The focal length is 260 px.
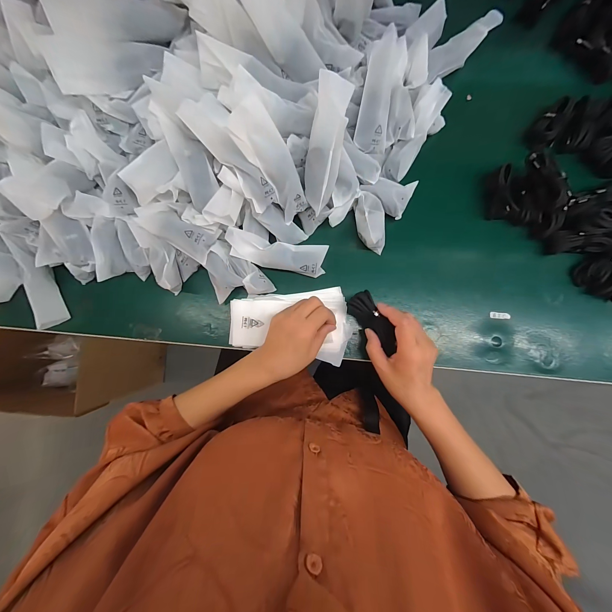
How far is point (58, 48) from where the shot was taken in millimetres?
311

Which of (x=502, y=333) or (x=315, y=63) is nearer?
(x=315, y=63)

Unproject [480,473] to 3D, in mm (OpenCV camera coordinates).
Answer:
(221, 212, 329)

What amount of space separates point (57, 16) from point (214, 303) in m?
0.382

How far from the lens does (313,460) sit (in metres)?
0.237

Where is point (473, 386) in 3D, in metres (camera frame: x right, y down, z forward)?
(0.703, 0.336, 1.089)

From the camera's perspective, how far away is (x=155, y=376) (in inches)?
44.19

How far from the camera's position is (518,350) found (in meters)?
0.383

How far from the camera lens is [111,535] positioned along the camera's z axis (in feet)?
0.645

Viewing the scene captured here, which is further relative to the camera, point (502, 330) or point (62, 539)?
point (502, 330)

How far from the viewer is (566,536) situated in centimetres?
128.5

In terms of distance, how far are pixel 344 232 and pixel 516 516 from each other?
41.8cm

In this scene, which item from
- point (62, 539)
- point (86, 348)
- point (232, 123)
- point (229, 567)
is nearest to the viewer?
point (229, 567)

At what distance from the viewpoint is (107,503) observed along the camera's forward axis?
220mm

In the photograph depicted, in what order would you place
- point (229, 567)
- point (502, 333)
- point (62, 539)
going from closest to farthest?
point (229, 567), point (62, 539), point (502, 333)

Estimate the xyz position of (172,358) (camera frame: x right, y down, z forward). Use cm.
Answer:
(-61.6, 24.4, 119.8)

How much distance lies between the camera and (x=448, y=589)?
0.188 metres

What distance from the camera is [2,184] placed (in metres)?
0.310

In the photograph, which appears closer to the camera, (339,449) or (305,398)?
(339,449)

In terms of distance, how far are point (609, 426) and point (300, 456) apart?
5.007 feet

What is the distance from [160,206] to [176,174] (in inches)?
2.08

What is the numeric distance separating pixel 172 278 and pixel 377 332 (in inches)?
12.15

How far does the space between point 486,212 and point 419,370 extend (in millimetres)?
276
